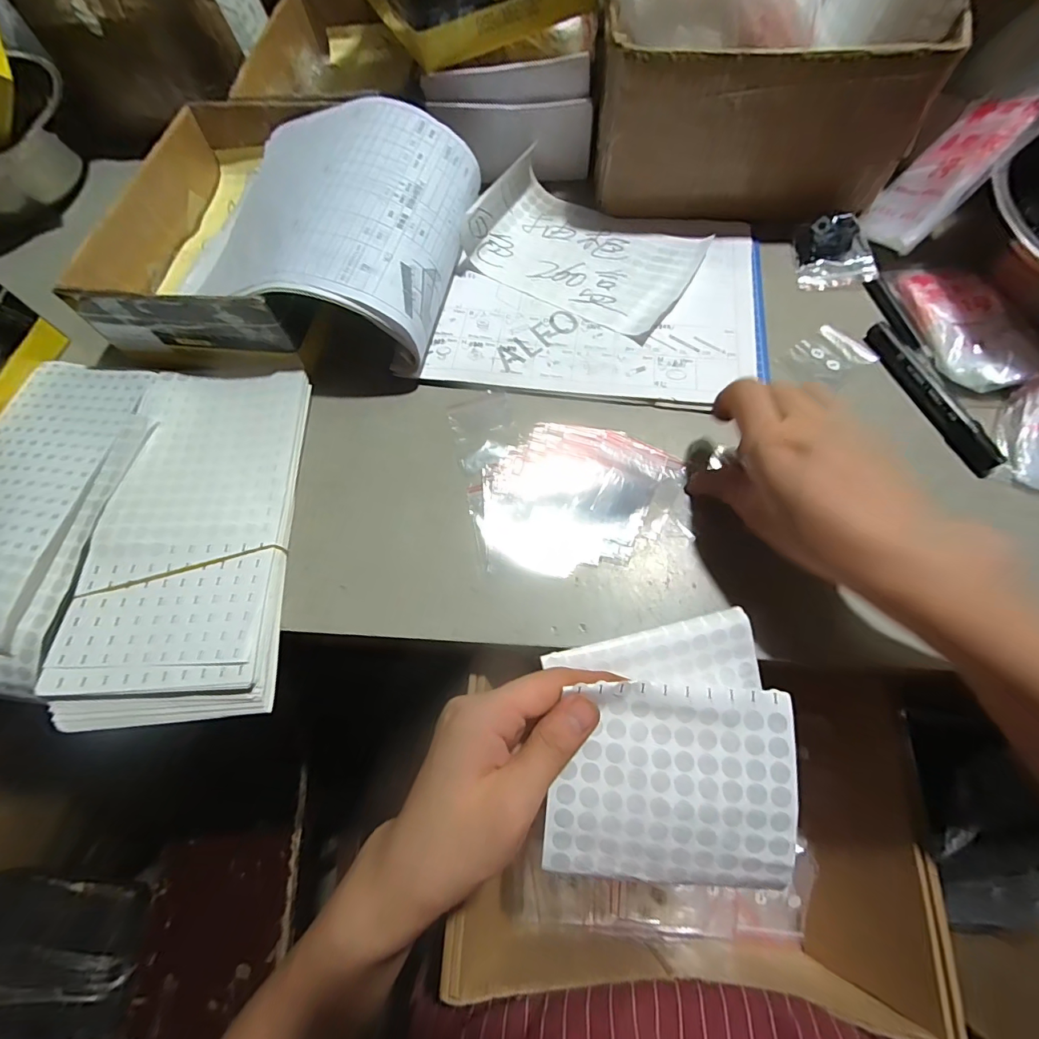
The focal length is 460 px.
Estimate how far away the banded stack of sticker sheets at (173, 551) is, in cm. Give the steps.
Edge pixels: (194, 376), (150, 725)
Real span: about 24.9 cm
Span in the image = sqrt((194 - 150)^2 + (725 - 376)^2) = 352 px
Depth = focal length * real span / span in the image = 460 * 24.9 / 352 = 32.5 cm
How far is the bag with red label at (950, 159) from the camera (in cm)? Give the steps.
Edge pixels: (870, 242), (1038, 87)
Real span: about 17.9 cm
Span in the image = sqrt((1038 - 870)^2 + (242 - 87)^2) = 229 px
Depth = focal length * real span / span in the image = 460 * 17.9 / 229 = 36.0 cm
